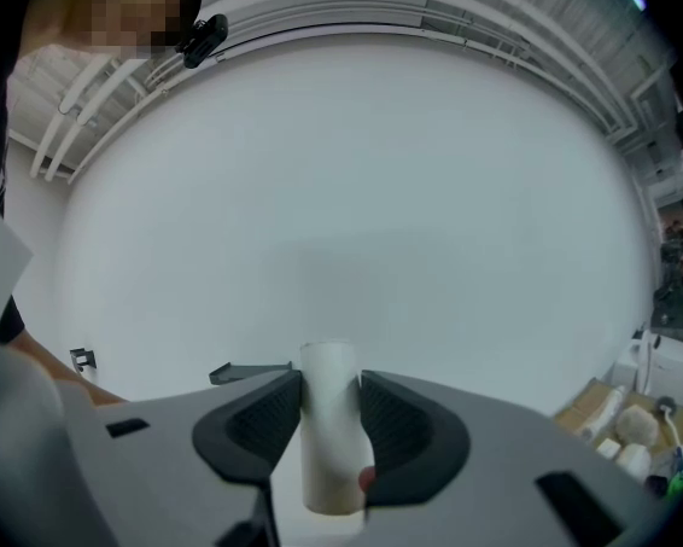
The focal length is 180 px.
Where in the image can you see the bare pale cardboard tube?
(331,391)

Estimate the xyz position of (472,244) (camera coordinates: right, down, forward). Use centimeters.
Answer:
(32.6, -7.3, 39.9)

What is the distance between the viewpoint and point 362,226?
0.407m

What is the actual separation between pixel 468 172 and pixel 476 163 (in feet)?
0.178

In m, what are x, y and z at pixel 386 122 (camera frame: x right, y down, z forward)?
(0.138, -0.445, 0.444)

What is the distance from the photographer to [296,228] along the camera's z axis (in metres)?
0.409

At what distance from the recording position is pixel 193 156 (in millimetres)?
449

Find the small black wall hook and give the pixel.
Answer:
(83, 361)

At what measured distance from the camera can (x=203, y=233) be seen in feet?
1.354

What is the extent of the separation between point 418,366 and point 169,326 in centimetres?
67.4

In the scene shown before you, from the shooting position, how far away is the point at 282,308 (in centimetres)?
38.9

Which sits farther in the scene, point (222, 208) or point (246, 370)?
point (222, 208)

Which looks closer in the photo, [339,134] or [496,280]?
[496,280]

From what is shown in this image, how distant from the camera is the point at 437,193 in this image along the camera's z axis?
1.361 feet

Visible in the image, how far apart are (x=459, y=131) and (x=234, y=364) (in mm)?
936

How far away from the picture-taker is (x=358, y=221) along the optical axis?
1.340 feet

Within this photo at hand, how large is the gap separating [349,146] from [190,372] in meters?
0.764

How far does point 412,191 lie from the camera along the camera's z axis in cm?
41.6

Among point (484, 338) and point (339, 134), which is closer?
point (484, 338)
